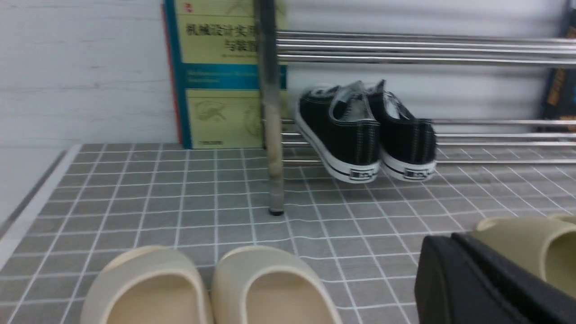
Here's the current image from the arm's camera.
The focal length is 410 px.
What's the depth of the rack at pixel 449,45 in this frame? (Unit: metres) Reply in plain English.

The rack at pixel 449,45 sits about 0.573 metres away.

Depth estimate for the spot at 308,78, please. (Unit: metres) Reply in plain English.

Looks like 0.715 metres.

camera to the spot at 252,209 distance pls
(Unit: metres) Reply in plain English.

0.576 metres or so.

